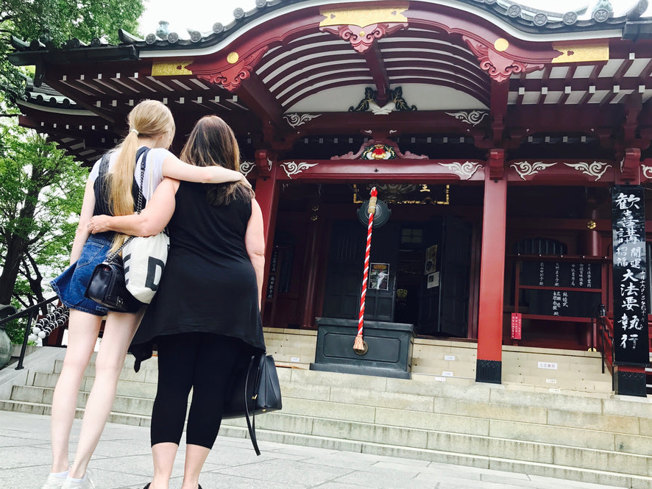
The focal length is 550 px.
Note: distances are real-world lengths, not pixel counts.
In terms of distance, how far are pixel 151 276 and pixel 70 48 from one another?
6.43 metres

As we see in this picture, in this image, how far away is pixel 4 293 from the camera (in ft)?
46.2

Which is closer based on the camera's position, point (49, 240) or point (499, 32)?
point (499, 32)

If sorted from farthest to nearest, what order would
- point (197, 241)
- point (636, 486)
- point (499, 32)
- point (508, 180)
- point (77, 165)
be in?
1. point (77, 165)
2. point (508, 180)
3. point (499, 32)
4. point (636, 486)
5. point (197, 241)

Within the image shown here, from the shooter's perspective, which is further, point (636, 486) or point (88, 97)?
point (88, 97)

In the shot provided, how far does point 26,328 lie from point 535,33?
23.6ft

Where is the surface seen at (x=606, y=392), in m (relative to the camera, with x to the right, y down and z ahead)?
(3.99, 2.11, 7.73)

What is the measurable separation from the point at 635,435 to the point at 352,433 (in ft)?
8.77

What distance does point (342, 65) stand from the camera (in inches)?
306

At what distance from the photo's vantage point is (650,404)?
5554 mm

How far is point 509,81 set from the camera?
273 inches

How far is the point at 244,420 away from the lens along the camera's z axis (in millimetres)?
5913

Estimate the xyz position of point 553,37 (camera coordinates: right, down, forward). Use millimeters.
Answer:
(2547, -2311, 6146)

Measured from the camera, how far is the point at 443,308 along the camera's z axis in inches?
383

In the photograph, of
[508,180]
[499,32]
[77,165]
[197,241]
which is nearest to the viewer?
[197,241]

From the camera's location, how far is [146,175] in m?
2.27

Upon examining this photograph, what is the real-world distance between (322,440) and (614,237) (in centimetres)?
467

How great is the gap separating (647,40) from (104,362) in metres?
6.36

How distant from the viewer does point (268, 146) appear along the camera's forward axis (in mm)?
8468

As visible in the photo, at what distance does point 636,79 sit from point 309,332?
618 centimetres

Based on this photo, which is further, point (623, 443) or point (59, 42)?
point (59, 42)

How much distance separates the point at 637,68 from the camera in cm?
634

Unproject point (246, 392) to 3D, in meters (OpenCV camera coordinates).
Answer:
(-0.32, 0.59, 2.18)
